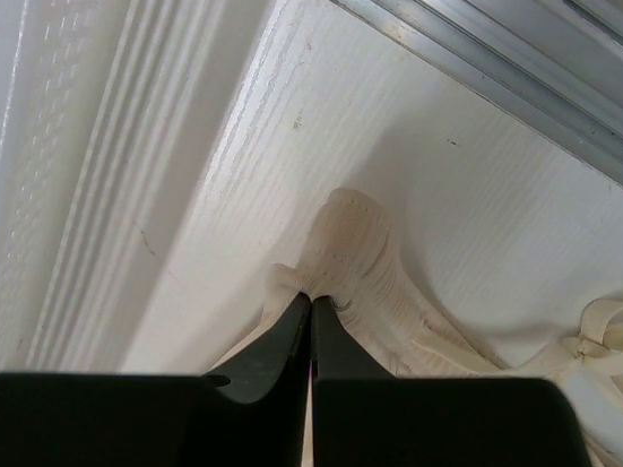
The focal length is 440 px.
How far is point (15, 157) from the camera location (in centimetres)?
15.3

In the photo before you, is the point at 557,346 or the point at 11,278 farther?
the point at 557,346

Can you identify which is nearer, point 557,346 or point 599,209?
point 599,209

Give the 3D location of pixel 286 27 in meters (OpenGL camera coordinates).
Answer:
(-0.010, 0.084, -0.185)

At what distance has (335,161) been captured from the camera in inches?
8.08

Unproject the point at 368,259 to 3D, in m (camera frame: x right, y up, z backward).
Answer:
(0.024, -0.011, -0.186)

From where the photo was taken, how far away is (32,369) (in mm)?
274

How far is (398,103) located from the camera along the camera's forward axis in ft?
0.631

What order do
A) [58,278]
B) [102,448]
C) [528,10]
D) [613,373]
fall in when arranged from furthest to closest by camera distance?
1. [58,278]
2. [613,373]
3. [528,10]
4. [102,448]

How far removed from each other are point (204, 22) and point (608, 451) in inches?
13.06

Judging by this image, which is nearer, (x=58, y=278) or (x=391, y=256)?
(x=391, y=256)

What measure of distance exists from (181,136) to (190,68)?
3.0cm

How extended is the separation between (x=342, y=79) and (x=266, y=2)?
4.2 centimetres

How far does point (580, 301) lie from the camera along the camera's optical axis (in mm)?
222

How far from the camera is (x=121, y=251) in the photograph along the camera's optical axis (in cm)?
23.5

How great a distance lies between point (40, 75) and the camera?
142mm

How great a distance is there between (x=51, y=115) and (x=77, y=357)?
0.158 meters

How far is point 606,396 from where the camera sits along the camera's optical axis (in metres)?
0.241

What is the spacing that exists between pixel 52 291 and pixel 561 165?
269mm

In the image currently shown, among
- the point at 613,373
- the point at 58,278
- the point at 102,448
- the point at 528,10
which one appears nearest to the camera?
the point at 102,448

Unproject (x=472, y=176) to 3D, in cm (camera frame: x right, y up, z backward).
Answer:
(7.4, 2.6, -20.2)

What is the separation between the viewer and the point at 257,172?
0.211 metres

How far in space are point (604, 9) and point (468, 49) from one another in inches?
2.37
